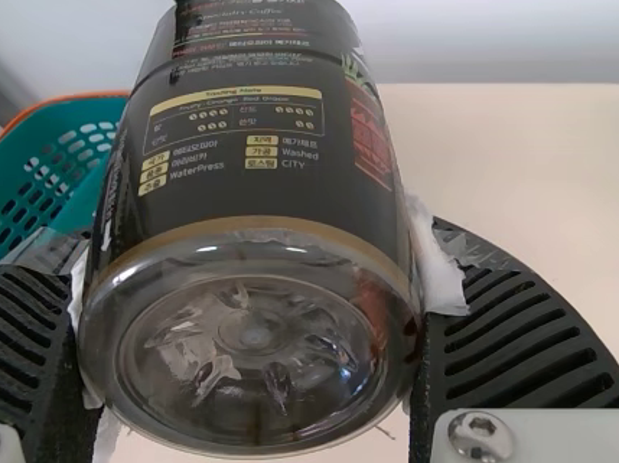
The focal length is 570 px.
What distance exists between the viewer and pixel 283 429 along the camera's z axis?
100 millimetres

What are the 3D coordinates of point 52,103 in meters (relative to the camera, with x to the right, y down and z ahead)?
(-0.360, -0.180, 0.787)

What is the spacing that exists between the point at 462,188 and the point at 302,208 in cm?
39.4

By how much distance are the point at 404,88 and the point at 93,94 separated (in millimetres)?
438

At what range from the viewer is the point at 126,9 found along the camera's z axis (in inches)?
29.71

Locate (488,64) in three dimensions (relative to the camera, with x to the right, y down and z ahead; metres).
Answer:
(0.175, -0.164, 0.555)

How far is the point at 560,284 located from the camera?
378 mm

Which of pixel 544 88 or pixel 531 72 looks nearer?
pixel 544 88

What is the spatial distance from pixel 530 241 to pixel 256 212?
36.2cm

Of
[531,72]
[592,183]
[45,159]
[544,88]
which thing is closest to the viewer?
[592,183]

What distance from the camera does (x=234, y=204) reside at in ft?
0.278

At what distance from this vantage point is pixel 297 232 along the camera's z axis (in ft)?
0.270

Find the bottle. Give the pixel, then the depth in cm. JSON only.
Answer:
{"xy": [261, 149], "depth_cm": 9.3}

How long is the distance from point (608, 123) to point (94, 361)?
17.52 inches

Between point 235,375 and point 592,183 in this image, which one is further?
point 592,183

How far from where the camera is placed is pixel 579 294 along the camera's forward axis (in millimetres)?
369

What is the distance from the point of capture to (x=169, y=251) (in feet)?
0.267

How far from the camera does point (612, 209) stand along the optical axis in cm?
39.1
